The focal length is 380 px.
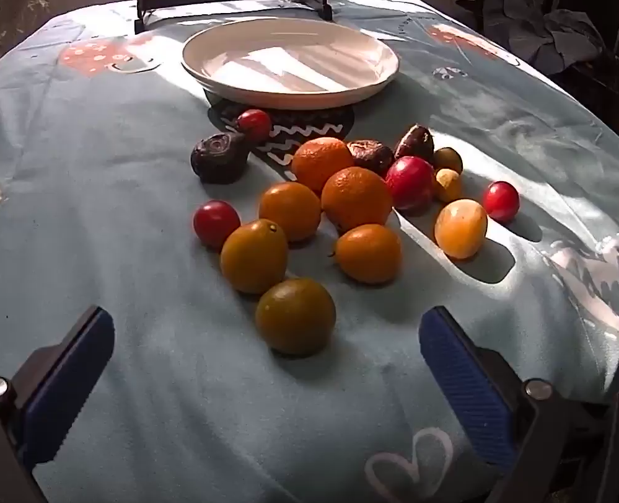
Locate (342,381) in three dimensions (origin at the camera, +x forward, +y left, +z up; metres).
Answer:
(0.174, -0.017, -0.062)

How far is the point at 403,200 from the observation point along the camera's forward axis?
0.859 feet

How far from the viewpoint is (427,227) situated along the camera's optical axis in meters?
0.266

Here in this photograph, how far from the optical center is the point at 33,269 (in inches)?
8.06

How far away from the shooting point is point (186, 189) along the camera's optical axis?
272mm

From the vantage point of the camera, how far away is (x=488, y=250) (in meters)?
0.249

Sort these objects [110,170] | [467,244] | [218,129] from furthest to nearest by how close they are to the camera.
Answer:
[218,129] > [110,170] > [467,244]

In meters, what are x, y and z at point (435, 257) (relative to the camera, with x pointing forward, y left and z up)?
(0.248, -0.085, -0.005)

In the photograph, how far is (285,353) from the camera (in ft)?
0.611

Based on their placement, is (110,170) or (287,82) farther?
(287,82)

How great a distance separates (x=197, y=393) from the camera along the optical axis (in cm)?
16.7

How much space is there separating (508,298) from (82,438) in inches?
9.68

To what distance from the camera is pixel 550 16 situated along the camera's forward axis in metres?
1.047

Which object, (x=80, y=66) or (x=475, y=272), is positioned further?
(x=80, y=66)

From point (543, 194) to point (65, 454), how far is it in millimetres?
389

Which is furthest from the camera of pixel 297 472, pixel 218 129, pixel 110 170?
pixel 218 129

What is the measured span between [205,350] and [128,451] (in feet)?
0.220

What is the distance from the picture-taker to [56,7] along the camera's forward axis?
0.868m

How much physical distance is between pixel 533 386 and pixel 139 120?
36.9cm

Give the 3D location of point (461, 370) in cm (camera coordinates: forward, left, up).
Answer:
(9.2, -4.1, -3.2)

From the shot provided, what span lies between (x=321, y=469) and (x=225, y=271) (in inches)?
4.55

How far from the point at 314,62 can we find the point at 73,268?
0.372m

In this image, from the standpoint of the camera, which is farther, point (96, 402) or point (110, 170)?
point (110, 170)
